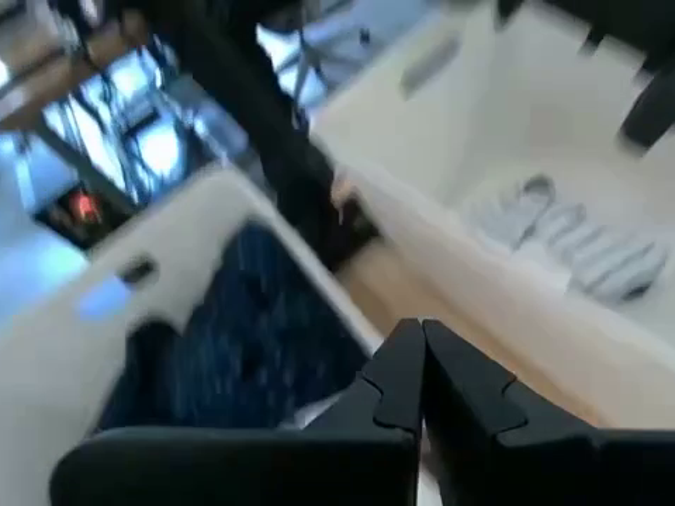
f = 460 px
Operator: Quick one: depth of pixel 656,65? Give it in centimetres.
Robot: 24.3
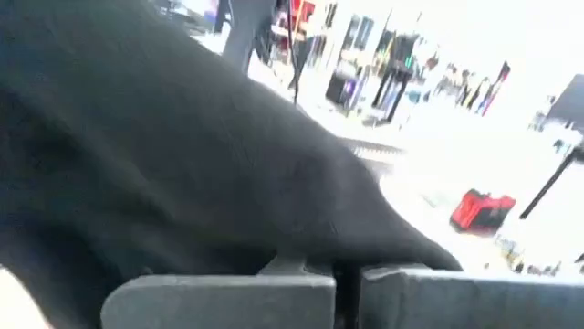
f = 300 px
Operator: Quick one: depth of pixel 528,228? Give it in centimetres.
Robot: 269.8
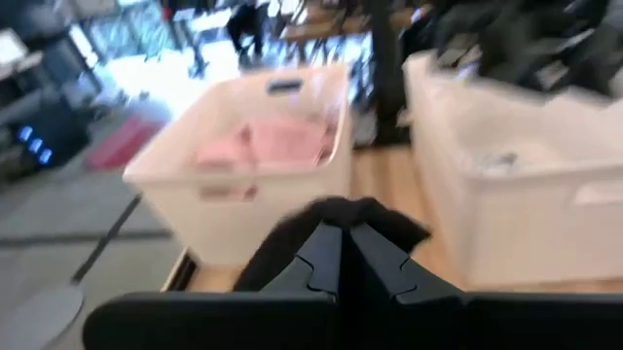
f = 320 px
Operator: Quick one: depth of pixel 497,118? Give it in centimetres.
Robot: 61.9
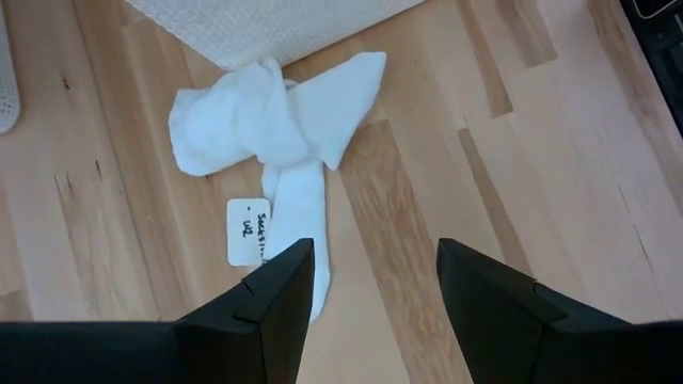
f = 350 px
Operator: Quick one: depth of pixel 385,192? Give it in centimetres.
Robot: 24.6
